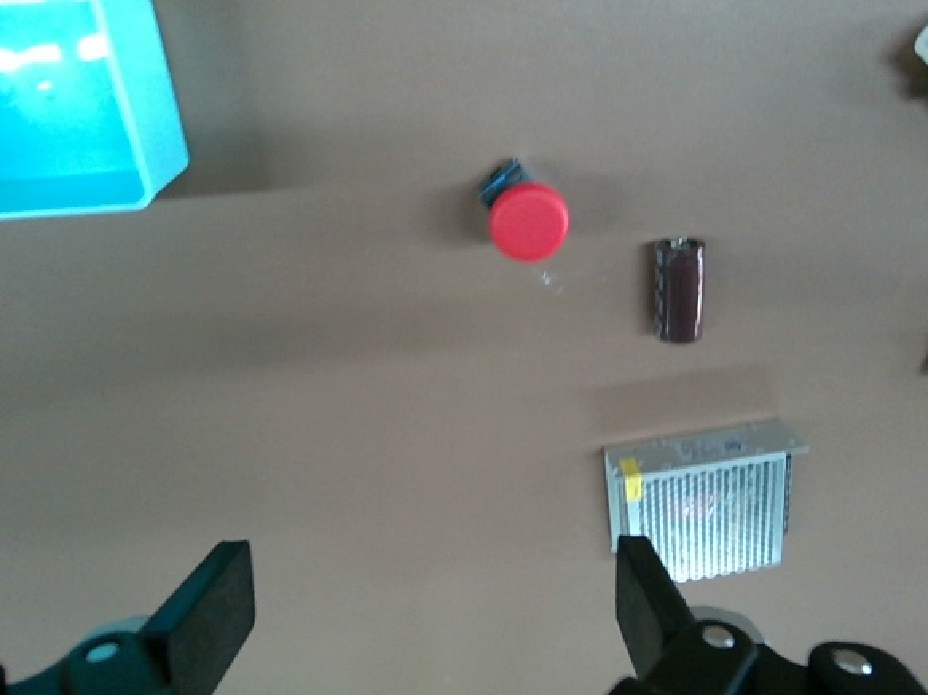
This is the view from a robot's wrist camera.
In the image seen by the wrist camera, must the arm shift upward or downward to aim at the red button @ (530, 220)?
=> Up
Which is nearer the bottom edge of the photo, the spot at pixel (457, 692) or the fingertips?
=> The spot at pixel (457, 692)
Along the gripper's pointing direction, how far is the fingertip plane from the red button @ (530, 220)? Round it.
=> 14 cm
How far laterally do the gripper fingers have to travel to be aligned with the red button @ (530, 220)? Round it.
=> Right by 4 cm
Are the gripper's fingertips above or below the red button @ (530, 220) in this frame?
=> Below
